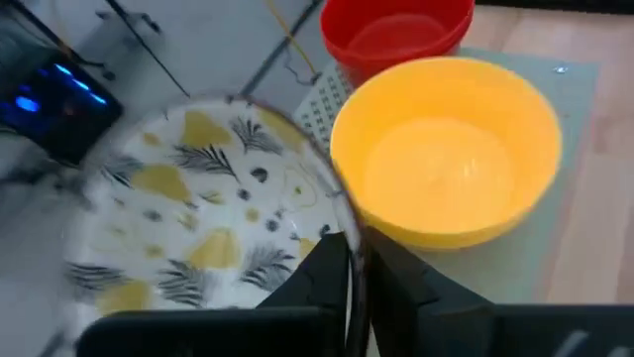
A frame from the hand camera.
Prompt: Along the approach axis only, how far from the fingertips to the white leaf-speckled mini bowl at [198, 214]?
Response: Approx. 5.7cm.

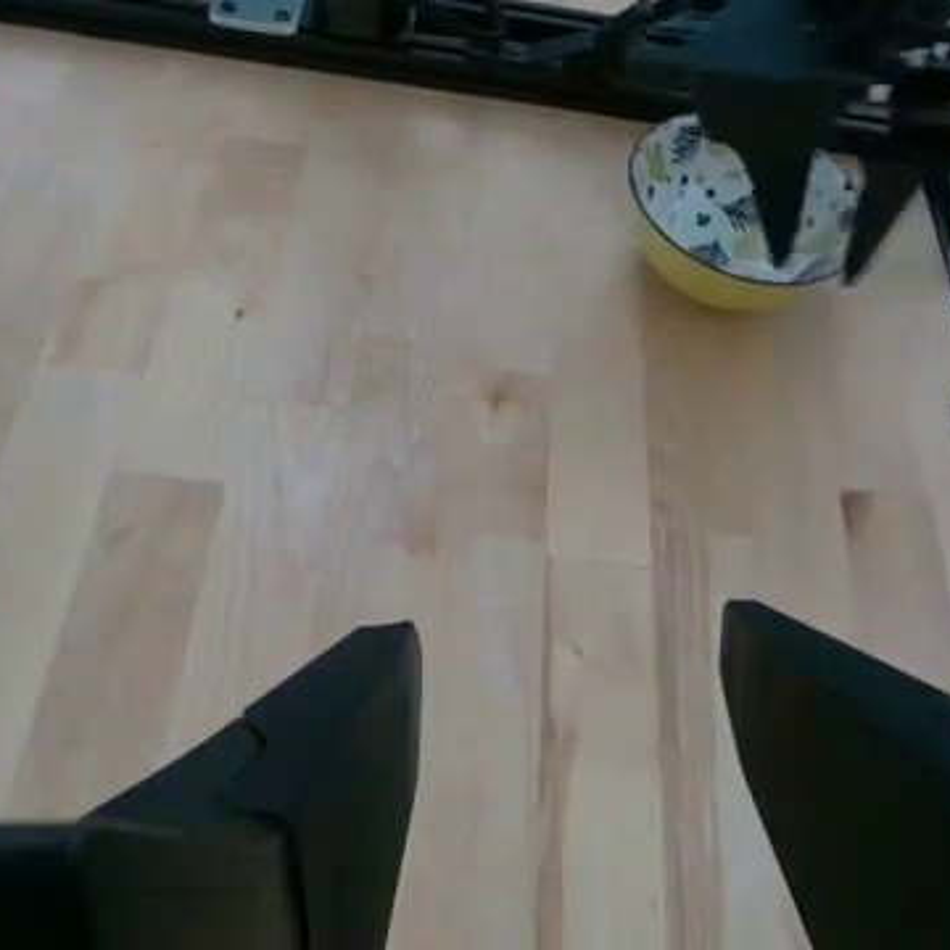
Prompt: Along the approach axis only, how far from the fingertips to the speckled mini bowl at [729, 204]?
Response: Approx. 37.4cm.

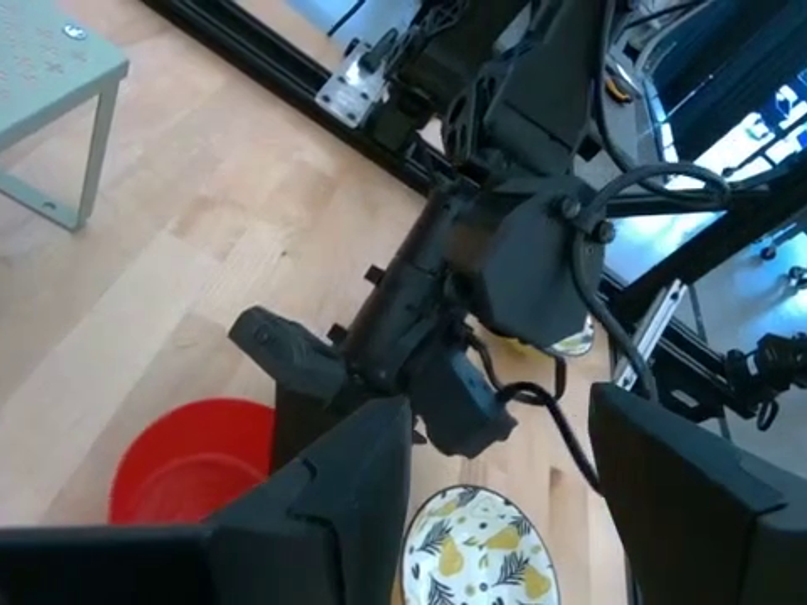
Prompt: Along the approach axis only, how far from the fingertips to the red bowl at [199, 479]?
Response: Approx. 15.7cm.

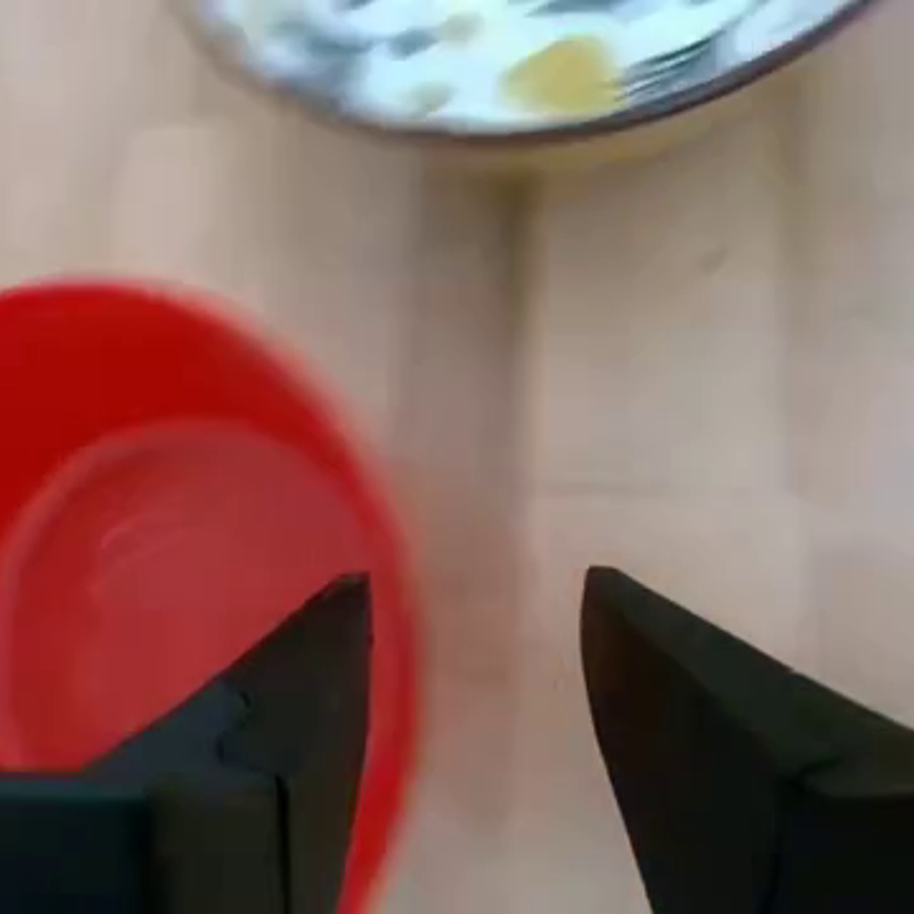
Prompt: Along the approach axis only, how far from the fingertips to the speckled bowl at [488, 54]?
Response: Approx. 7.2cm.

